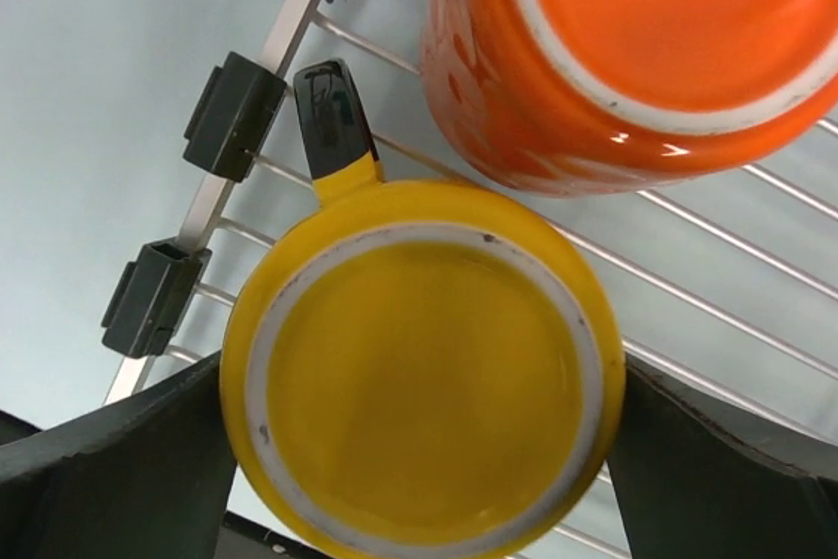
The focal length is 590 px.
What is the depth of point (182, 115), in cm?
22.4
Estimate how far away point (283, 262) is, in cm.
10.9
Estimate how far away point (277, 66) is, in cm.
15.9
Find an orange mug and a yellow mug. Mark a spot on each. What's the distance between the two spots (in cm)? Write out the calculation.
Orange mug: pixel (599, 60), depth ≈ 10.1 cm
Yellow mug: pixel (423, 374), depth ≈ 11.5 cm
Gap across the image ≈ 6.4 cm
Depth gap = 11.5 - 10.1 = 1.4 cm
Straight-line distance = √(gap across the image² + depth gap²) = √(6.4² + 1.4²) = 6.6 cm
